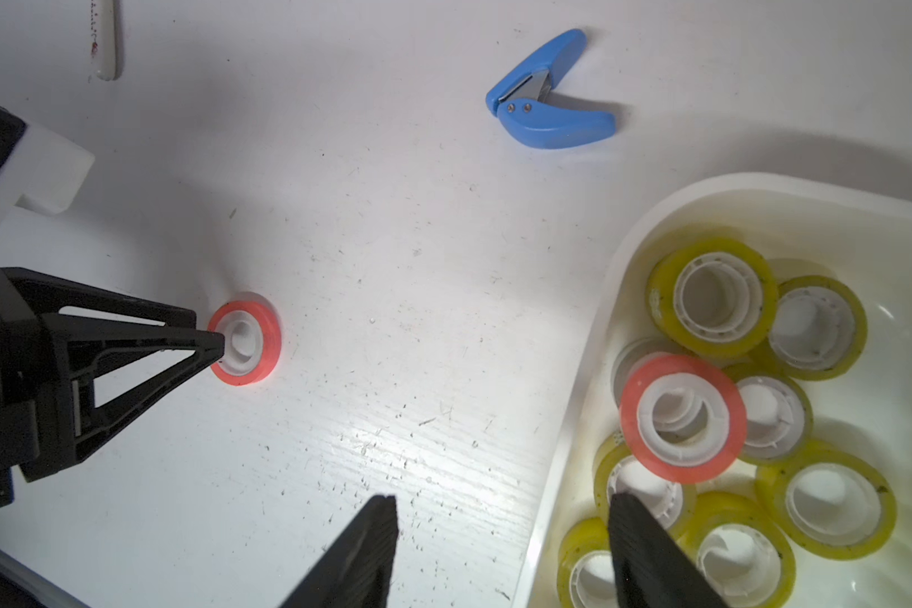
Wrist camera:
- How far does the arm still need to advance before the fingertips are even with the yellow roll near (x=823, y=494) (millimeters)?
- 64 mm
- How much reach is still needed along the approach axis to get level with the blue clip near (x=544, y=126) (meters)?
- 0.148 m
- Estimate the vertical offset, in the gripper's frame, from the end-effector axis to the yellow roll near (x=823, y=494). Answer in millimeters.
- 75 mm down
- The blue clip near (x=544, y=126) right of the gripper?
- yes
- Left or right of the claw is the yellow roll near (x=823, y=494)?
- right
